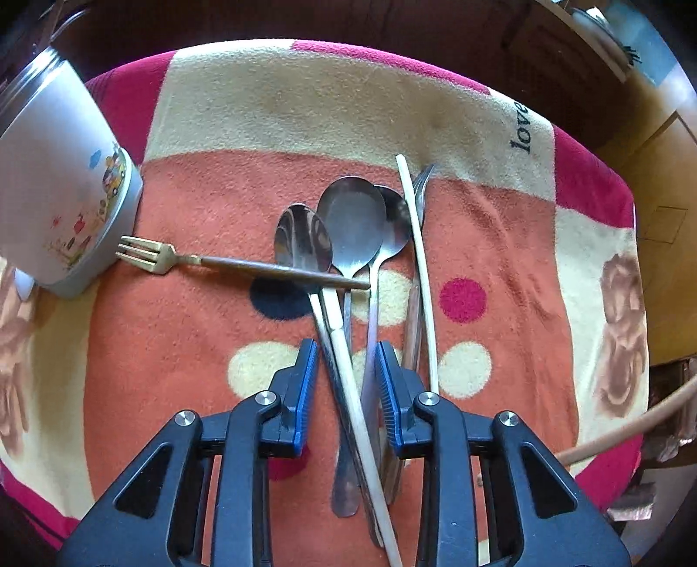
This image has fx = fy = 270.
<question>how wide would u say the steel spoon seen at (x=352, y=213) is
Report lengths in centimetres.</question>
<answer>3.3</answer>
<question>i need the depth for the steel spoon seen at (x=352, y=213)
Report lengths in centimetres.</question>
<answer>14.0</answer>
<question>Can you tell how far the pale chopstick seen at (x=410, y=197) is from the camera in centimetres?</question>
<answer>14.3</answer>
